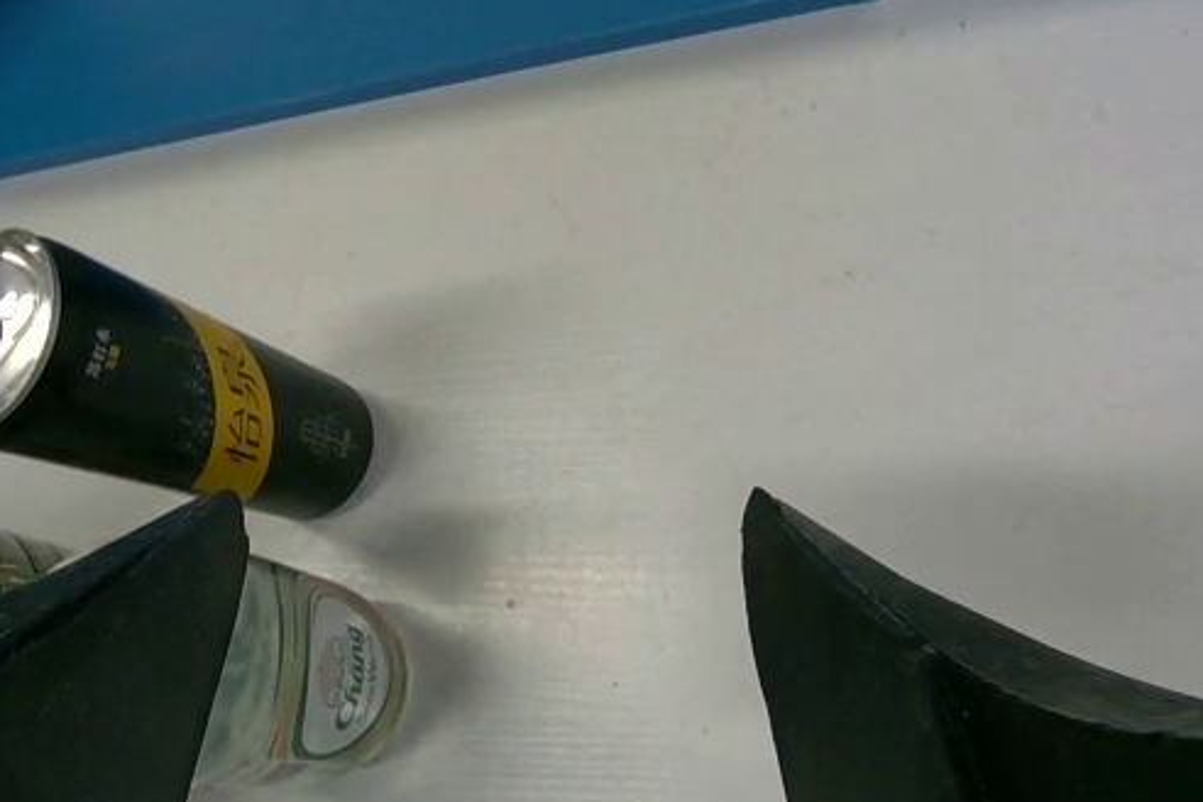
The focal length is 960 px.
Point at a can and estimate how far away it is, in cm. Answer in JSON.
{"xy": [50, 358], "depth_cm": 23.4}
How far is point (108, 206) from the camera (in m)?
0.460
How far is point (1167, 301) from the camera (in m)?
0.294
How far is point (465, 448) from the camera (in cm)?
35.5
